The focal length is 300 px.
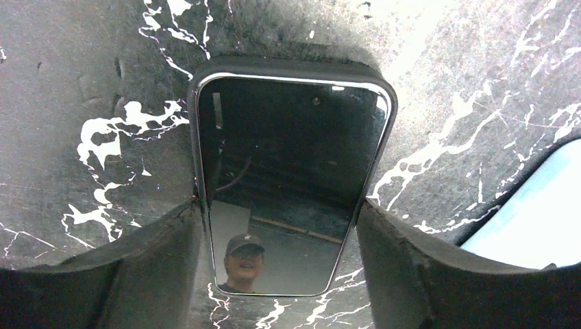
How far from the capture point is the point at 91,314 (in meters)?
0.06

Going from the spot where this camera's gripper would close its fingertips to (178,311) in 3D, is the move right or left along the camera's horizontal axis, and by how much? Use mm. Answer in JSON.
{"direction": "left", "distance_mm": 37}

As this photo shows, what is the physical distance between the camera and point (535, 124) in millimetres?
132

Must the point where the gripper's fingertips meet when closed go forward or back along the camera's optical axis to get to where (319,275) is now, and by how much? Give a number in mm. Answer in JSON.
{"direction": "forward", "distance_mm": 23}

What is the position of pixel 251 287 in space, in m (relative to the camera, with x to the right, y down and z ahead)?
(-0.020, 0.072, 0.178)

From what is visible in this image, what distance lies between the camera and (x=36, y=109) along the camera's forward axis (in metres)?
0.11

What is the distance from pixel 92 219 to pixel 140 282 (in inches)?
3.70

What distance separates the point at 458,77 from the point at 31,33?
15.1cm

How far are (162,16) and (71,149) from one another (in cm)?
7.2

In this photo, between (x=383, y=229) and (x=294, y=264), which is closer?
(x=383, y=229)

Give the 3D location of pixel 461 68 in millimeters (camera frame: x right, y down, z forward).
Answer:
(68, -38, 113)

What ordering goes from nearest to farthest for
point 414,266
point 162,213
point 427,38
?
point 414,266 → point 427,38 → point 162,213

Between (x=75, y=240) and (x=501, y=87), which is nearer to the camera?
(x=501, y=87)

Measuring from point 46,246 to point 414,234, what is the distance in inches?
7.42

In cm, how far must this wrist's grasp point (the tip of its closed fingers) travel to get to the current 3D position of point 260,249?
2.8

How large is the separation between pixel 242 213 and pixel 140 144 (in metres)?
0.05

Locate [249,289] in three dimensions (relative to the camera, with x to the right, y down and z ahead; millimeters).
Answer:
(-22, 74, 179)

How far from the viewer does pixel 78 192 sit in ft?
0.46

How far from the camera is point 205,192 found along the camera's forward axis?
131 millimetres

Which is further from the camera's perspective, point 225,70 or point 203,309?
point 203,309

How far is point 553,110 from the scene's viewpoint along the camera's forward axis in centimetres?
12.8

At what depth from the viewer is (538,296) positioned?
4.5cm

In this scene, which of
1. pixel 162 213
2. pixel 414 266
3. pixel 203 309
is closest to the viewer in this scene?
pixel 414 266

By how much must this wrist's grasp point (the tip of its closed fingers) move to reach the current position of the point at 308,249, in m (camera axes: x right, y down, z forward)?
(0.015, 0.026, 0.008)

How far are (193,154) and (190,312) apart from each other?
16.0 cm

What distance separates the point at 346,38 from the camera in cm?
10.3

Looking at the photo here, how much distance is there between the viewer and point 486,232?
0.578 feet
